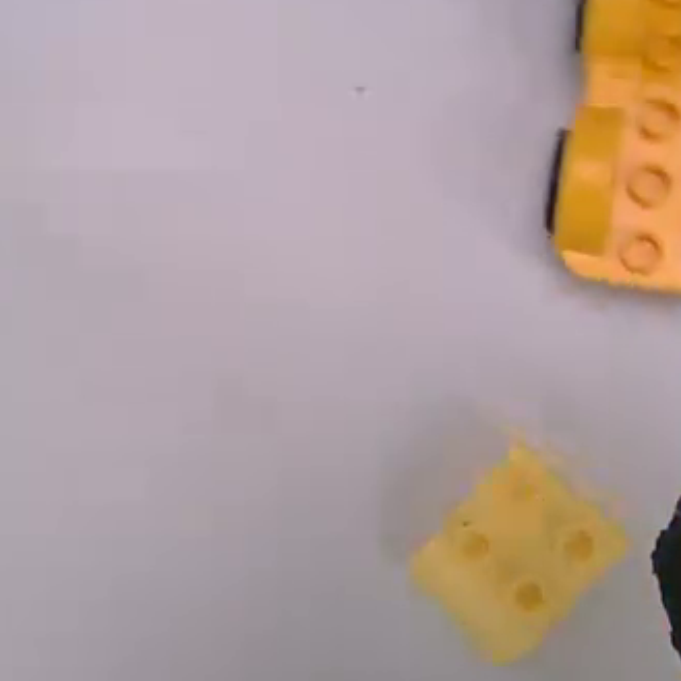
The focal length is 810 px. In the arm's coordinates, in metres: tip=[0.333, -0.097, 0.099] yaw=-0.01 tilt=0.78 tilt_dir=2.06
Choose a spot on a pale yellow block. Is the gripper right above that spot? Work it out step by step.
Pale yellow block: at (520, 551)
Where the gripper would land: (484, 468)
Gap right in the image ~ 0.011 m
Gap up in the image ~ -0.017 m
Image right, in the arm's axes = (cos(yaw), sin(yaw)) = (cos(-0.01), sin(-0.01)) = (1.000, -0.010)
Image up, in the arm's axes = (-sin(yaw), cos(yaw)) = (0.010, 1.000)
Move = gap right * image right + gap up * image up = 0.011 * (1.000, -0.010) + (-0.017) * (0.010, 1.000) = (0.011, -0.017) m
Target = tip + move = (0.333, -0.097) + (0.011, -0.017) = (0.344, -0.114) m
Distance to move = sqrt(0.011**2 + (-0.017)**2) = 0.02025 m
Lined up (within 0.02 m)? 0.02025 >= 0.02, so no
